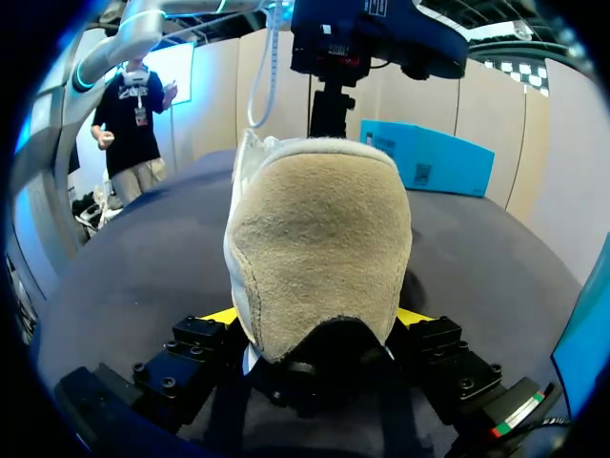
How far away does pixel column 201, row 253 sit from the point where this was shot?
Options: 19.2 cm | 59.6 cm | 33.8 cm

19.2 cm

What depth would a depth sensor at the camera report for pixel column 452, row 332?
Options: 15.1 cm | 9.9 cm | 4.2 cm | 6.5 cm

6.5 cm

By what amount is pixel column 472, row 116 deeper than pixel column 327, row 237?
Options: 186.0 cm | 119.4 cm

119.4 cm

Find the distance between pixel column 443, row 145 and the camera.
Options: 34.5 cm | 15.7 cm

34.5 cm

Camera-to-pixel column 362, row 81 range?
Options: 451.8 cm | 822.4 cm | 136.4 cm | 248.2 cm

136.4 cm

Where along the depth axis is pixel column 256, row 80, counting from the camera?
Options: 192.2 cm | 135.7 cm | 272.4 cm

135.7 cm

